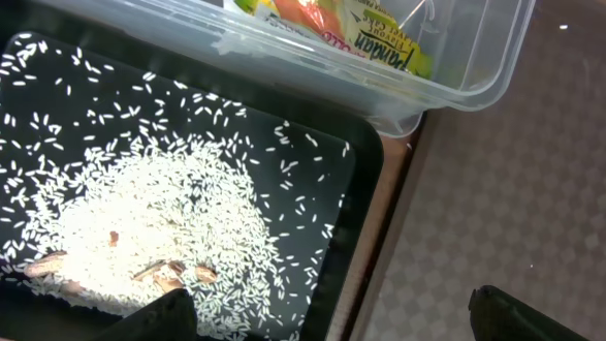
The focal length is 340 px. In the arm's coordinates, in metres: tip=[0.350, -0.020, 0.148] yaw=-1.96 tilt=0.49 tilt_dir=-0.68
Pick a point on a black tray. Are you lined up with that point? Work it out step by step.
Black tray: at (40, 321)
Going straight down, the gripper lands at: (298, 235)
Gap right in the image ~ -0.168 m
Gap up in the image ~ -0.054 m
Image right, in the arm's axes = (cos(yaw), sin(yaw)) = (cos(-1.96), sin(-1.96)) = (-0.379, -0.925)
Image up, in the arm's axes = (-sin(yaw), cos(yaw)) = (0.925, -0.379)
Move = gap right * image right + gap up * image up = -0.168 * (-0.379, -0.925) + (-0.054) * (0.925, -0.379) = (0.014, 0.176) m
Target = tip + move = (0.350, -0.020) + (0.014, 0.176) = (0.364, 0.156) m
Distance to move = sqrt(0.014**2 + 0.176**2) = 0.177 m
Lined up (within 0.02 m)? 0.177 >= 0.02, so no
